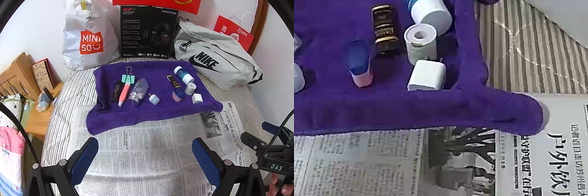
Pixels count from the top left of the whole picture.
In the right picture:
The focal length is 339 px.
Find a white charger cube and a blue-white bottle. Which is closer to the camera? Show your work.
White charger cube: at (428, 76), depth ≈ 28.0 cm
Blue-white bottle: at (425, 2), depth ≈ 32.0 cm
Compare the depths: 28.0 < 32.0
Closer to the camera: white charger cube
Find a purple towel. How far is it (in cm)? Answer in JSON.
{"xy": [328, 116], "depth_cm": 27.0}
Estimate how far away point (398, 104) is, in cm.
26.3
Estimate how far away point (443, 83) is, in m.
0.285
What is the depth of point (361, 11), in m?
0.369
